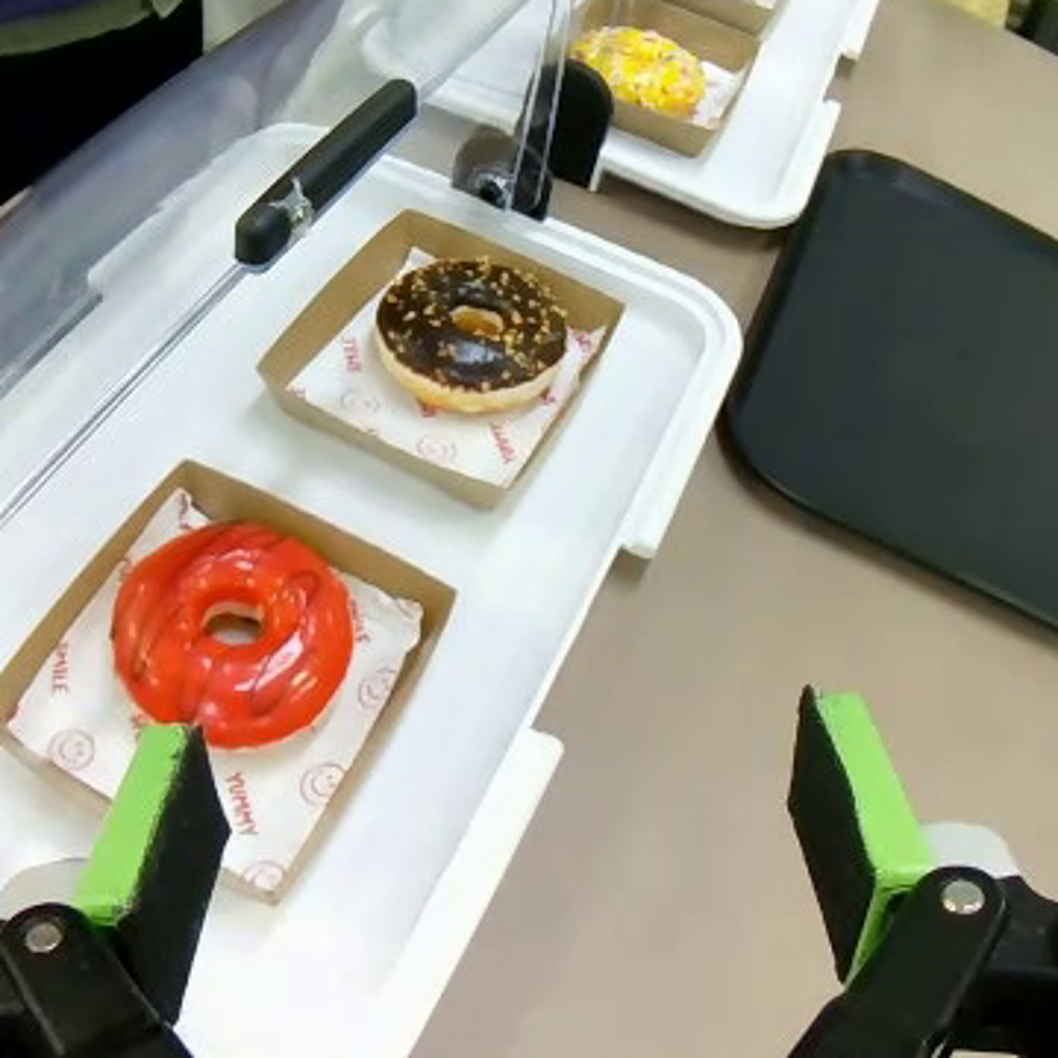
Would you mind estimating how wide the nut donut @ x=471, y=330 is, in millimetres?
Somewhere near 92 mm.

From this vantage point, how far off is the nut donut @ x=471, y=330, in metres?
Depth: 0.516 m.

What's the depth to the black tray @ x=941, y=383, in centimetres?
About 56.8 cm.

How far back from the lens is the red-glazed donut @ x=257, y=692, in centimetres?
The red-glazed donut @ x=257, y=692 sits about 37.2 cm away.

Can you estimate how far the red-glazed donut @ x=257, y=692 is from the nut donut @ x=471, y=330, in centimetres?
Looks like 21.8 cm.

